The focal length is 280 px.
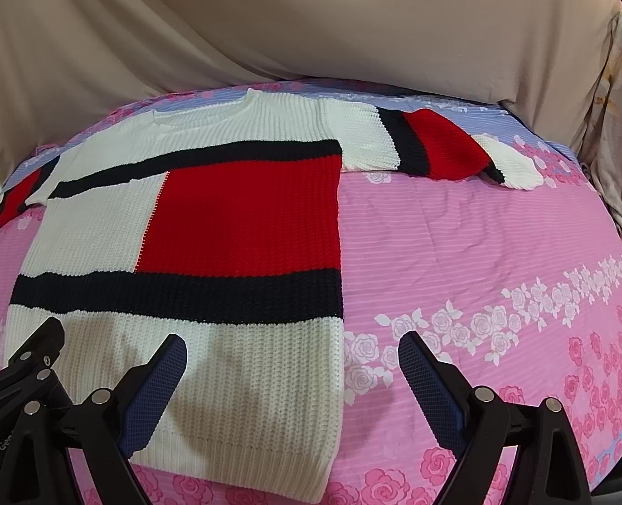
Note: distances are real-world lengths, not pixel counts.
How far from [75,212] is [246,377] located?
32.9cm

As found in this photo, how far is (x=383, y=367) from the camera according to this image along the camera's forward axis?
20.0cm

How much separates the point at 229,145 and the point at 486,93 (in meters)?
0.598

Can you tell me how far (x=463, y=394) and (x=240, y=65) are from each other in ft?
2.192

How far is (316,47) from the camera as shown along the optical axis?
45.0 centimetres

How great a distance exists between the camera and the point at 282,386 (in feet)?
0.601

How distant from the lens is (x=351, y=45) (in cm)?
43.6

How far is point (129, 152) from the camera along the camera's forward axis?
35.9cm

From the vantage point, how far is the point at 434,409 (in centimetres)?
8.0

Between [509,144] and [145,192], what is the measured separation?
634mm

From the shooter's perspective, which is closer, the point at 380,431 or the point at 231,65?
the point at 380,431

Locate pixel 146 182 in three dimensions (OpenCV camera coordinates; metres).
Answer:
(-0.213, -0.094, 0.309)

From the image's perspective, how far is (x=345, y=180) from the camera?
1.024 feet

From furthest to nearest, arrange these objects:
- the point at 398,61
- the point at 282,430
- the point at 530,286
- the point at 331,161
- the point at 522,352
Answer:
the point at 398,61
the point at 331,161
the point at 530,286
the point at 522,352
the point at 282,430

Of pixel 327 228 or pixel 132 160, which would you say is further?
pixel 132 160

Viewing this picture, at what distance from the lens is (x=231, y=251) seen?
9.76 inches

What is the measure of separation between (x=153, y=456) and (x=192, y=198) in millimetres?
263

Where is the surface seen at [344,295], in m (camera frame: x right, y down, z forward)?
(0.029, 0.037, 0.235)

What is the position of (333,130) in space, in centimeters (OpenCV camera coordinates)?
(3.5, -17.8, 38.0)

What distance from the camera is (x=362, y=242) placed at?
0.854 ft

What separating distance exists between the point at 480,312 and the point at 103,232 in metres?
0.413

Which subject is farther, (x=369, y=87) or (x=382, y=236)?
(x=369, y=87)

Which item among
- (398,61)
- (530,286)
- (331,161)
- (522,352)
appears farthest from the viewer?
(398,61)
